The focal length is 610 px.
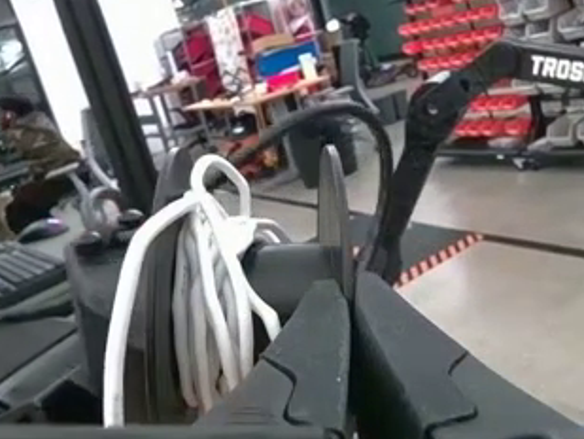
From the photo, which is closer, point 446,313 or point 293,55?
point 446,313

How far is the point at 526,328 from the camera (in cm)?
217.3

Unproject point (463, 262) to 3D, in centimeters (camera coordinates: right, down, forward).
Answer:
(78.7, 19.2, 280.5)

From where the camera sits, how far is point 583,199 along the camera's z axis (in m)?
3.066

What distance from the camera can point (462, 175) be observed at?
399.9cm

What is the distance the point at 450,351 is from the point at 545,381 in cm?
200.7

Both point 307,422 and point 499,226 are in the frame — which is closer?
point 307,422

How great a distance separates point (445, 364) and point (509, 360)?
2.122 metres

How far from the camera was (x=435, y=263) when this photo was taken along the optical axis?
282.1cm

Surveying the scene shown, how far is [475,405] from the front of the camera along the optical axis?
61 mm

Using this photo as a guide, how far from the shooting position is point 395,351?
2.93 inches

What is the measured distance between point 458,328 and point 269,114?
3.189m

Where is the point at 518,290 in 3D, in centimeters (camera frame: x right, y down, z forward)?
(89.8, 27.8, 242.6)

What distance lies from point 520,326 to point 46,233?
161.5 cm

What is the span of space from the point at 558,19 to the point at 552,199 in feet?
3.227

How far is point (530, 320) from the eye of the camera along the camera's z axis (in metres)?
2.203

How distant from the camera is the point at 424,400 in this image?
0.063m

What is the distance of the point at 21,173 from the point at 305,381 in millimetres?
3624

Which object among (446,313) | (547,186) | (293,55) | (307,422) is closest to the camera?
(307,422)

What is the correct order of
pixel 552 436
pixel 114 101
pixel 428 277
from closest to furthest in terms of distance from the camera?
pixel 552 436 → pixel 114 101 → pixel 428 277

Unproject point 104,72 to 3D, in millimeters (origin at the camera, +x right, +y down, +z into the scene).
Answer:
(-190, -150, 618)

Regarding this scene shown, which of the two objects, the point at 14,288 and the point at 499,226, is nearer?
the point at 14,288

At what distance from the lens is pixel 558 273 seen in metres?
2.463
